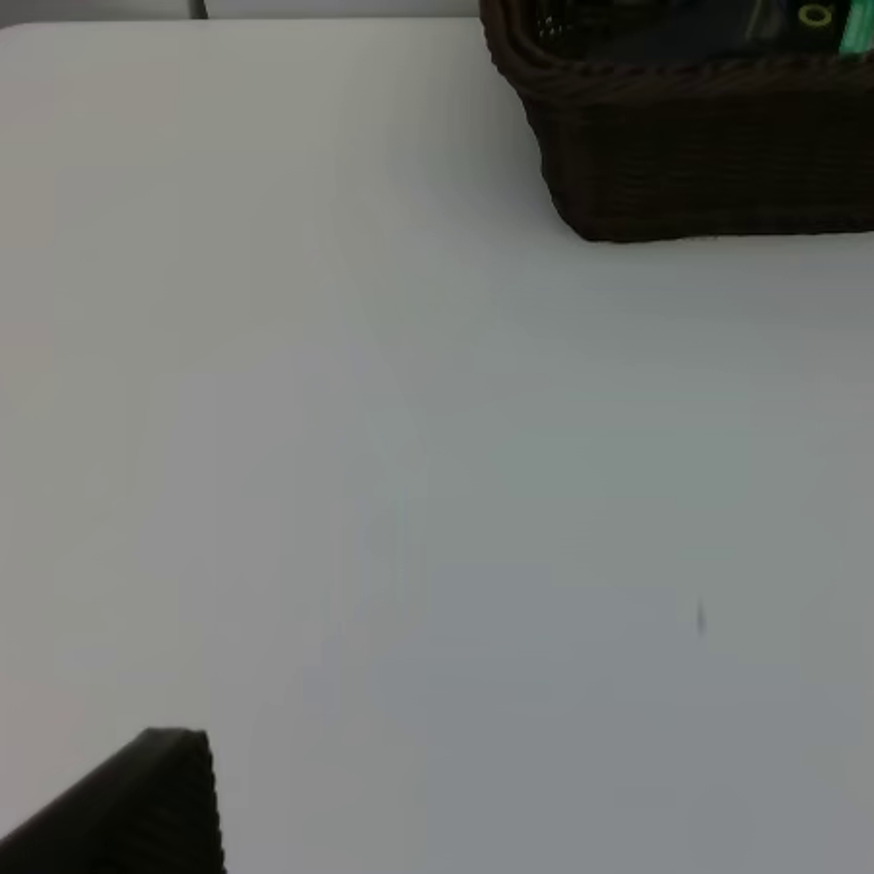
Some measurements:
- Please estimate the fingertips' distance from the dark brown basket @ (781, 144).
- 0.406 m
